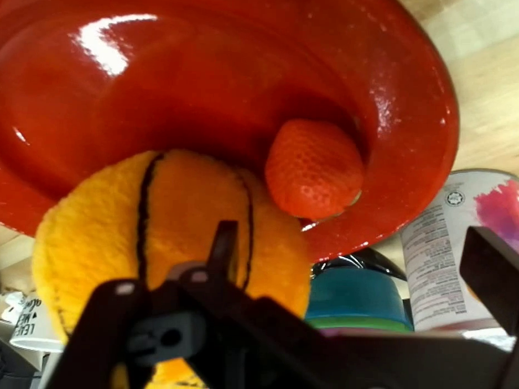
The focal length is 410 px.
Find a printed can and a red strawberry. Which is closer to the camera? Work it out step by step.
Printed can: pixel (448, 256), depth ≈ 20.2 cm
Red strawberry: pixel (315, 169), depth ≈ 16.0 cm
Comparison: 16.0 < 20.2
Closer to the camera: red strawberry
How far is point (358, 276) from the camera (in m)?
0.332
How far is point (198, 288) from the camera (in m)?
0.107
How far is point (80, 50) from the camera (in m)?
0.151
